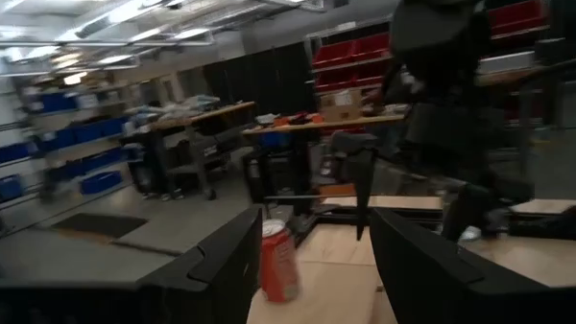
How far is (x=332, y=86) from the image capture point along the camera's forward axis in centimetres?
416.7

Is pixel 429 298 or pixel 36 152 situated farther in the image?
pixel 36 152

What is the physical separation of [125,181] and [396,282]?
528.1cm

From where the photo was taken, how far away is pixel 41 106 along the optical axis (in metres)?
4.309

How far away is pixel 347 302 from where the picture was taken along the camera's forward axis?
0.464 metres

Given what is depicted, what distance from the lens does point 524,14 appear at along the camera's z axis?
10.531 feet

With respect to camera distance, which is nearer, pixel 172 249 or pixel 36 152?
pixel 172 249

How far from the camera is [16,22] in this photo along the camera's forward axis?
453.3 centimetres

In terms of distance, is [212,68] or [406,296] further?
[212,68]

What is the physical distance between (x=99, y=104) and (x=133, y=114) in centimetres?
178.2

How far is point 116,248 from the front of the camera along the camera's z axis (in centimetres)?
284.8

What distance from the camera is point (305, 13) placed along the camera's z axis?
4.928m

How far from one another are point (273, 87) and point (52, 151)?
316.7 cm

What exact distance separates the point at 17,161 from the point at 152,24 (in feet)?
9.069

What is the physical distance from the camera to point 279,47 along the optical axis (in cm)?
487.9

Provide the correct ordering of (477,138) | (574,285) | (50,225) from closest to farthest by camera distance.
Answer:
(477,138) → (574,285) → (50,225)

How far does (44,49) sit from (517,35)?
636.3 centimetres

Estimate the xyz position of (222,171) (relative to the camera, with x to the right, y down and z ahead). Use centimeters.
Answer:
(-95.5, 13.4, 453.9)

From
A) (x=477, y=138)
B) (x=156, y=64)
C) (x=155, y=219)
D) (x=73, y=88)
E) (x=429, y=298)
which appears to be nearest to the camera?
(x=429, y=298)

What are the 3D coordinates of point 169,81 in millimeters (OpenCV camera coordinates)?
(-1932, -1306, 5101)

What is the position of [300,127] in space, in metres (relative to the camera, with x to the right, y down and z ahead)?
(0.115, -0.324, 2.979)

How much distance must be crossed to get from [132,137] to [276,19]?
9.642 ft

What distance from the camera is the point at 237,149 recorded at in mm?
4188
